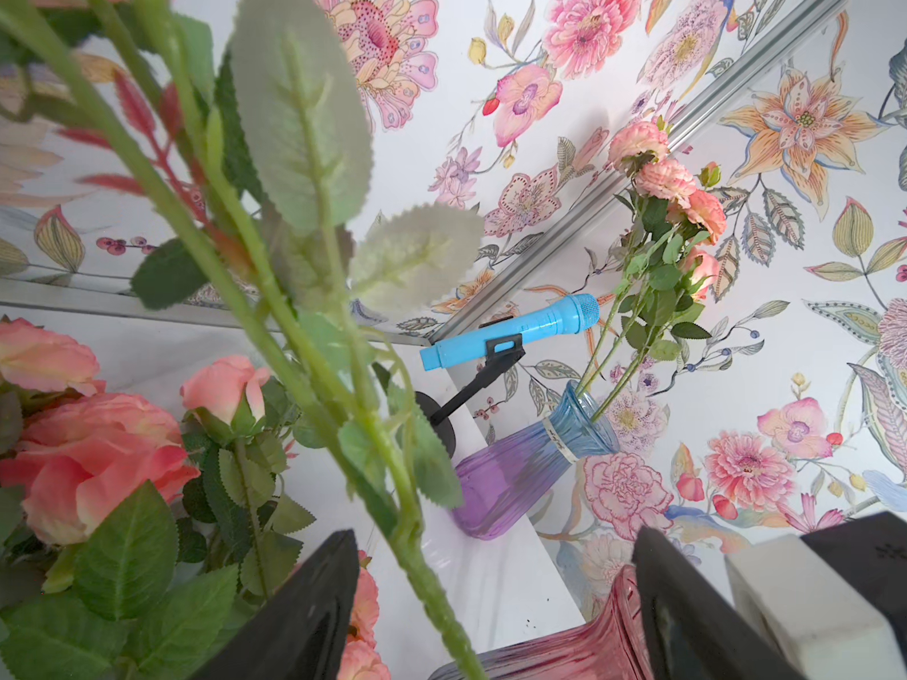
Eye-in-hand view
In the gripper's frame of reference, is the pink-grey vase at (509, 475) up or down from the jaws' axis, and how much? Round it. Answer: Down by 28 centimetres.
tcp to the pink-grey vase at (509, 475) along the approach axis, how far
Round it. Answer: 30 centimetres.
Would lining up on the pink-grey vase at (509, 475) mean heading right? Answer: Yes.
